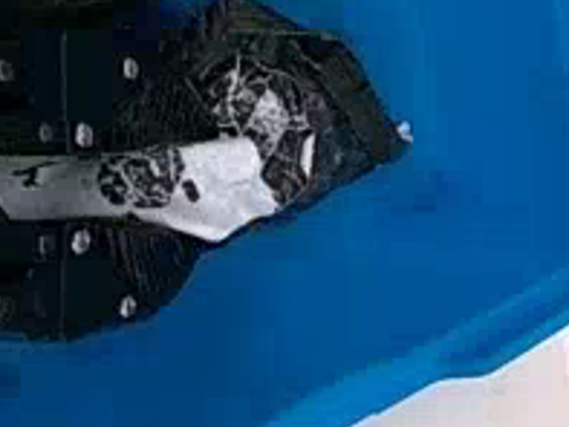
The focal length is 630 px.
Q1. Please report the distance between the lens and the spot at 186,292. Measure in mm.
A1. ~233 mm

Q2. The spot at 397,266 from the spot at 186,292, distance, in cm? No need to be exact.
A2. ~8 cm

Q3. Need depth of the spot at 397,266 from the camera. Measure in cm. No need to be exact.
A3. ~23 cm

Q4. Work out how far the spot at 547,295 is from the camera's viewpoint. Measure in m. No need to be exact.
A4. ~0.20 m

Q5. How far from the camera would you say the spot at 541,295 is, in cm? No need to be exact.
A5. ~20 cm

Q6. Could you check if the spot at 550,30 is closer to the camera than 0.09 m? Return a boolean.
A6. false

